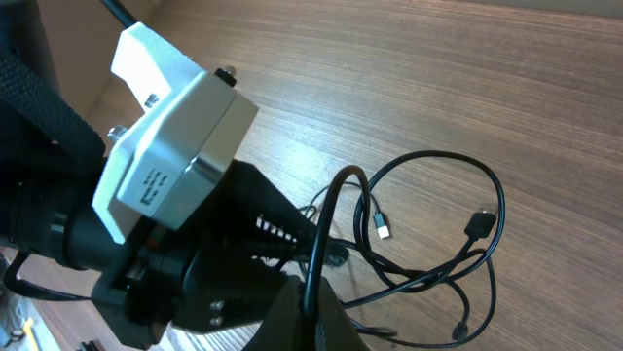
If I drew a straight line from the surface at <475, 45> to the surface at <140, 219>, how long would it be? Around 0.450 meters.
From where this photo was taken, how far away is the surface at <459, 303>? 0.336 meters, roughly.
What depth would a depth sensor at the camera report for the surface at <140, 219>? It's roughly 0.136 meters from the lens.
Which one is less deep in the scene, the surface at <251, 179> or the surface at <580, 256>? The surface at <251, 179>, I think.
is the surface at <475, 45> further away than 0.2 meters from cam Yes
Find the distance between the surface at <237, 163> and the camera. About 0.167 meters from the camera.
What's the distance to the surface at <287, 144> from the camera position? It's about 0.488 meters away.
